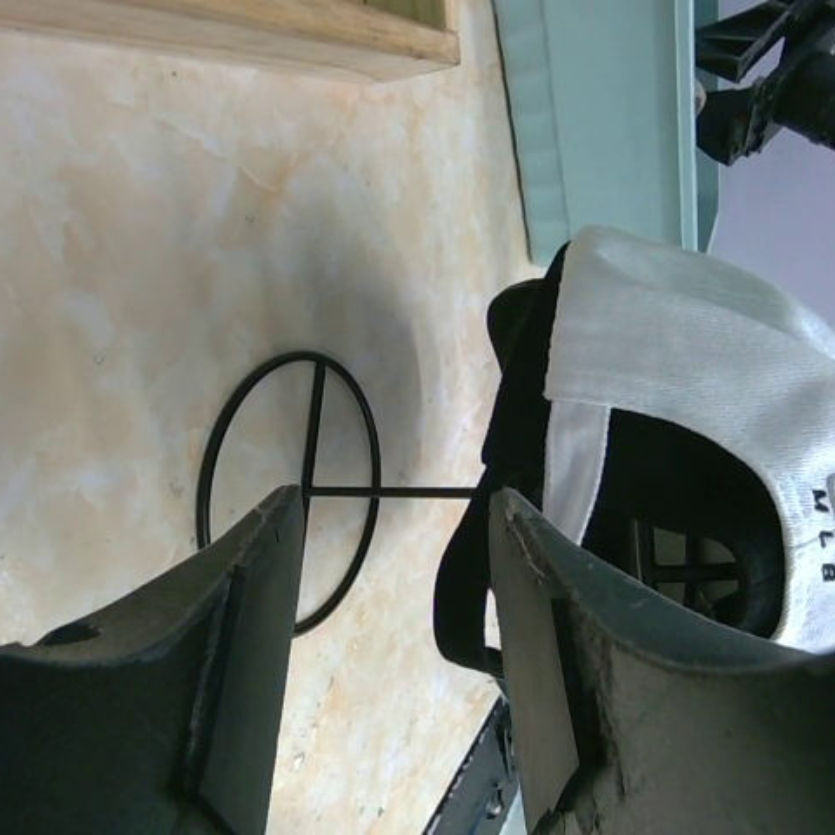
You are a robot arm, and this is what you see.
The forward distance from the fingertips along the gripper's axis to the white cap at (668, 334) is 6.2cm.
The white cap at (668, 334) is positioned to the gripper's right.
